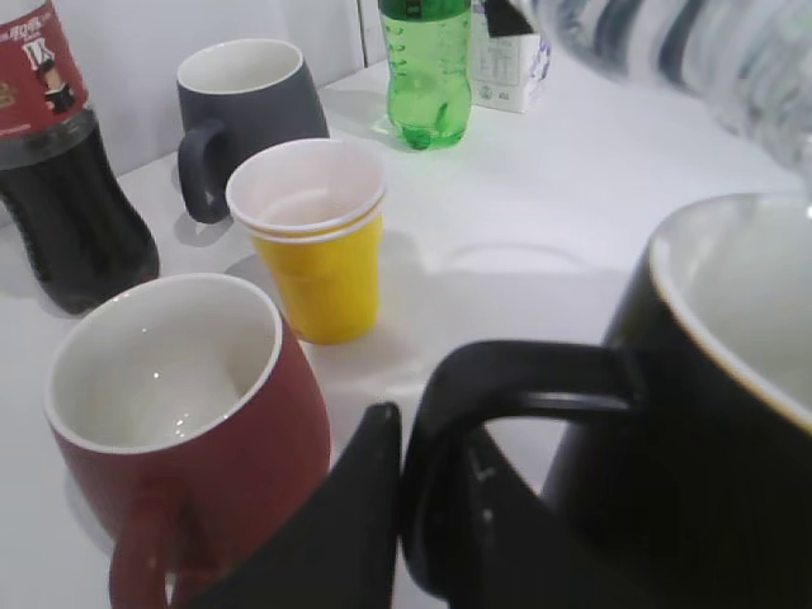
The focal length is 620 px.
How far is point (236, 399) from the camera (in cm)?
27.4
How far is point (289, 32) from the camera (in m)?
0.49
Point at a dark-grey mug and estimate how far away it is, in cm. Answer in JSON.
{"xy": [242, 107], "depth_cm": 35.0}
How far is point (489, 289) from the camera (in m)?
0.34
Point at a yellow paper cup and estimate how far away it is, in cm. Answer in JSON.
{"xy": [311, 235], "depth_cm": 26.0}
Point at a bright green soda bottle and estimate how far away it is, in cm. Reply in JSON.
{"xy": [430, 70], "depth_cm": 40.9}
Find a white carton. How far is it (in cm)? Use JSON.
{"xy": [514, 57], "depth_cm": 44.7}
